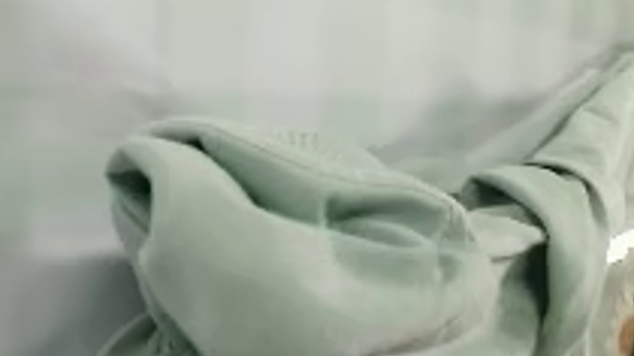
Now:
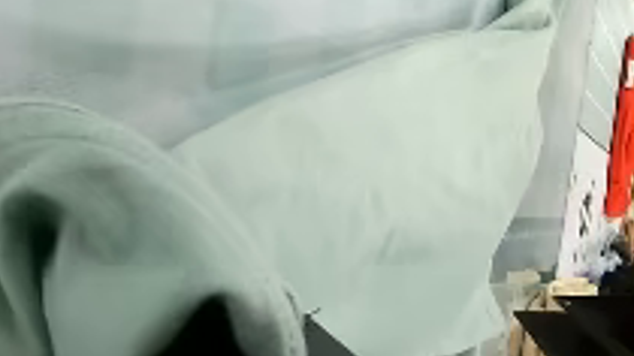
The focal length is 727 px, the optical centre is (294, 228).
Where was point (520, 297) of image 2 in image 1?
[630, 284]
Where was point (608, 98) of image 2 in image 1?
out of view
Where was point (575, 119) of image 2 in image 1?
out of view
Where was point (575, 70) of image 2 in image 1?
out of view
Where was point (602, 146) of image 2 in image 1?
out of view
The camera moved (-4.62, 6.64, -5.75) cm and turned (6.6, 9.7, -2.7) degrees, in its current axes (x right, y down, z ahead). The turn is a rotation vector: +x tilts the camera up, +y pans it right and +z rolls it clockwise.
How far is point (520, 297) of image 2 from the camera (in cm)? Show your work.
In image 1: (630, 284)
Lens distortion: small
Corrected for the turn = (630, 284) rotated by (-6.6, -9.7, 2.7) degrees = (490, 376)
Parallax in y = 376 − 297 = 79 px
Pixels from centre = 376 − 228 = 148 px
Depth = (focal length × move down − pixels from centre × move ahead) / parallax = (727 × 6.64 − 148 × (-5.75)) / 79 = (4827.28 − (-851)) / 79 = 5678.28 / 79 = 71.9 cm
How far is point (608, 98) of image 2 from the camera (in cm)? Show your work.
In image 1: out of view, so can't triangulate
Depth by eye ≈ 96.0 cm
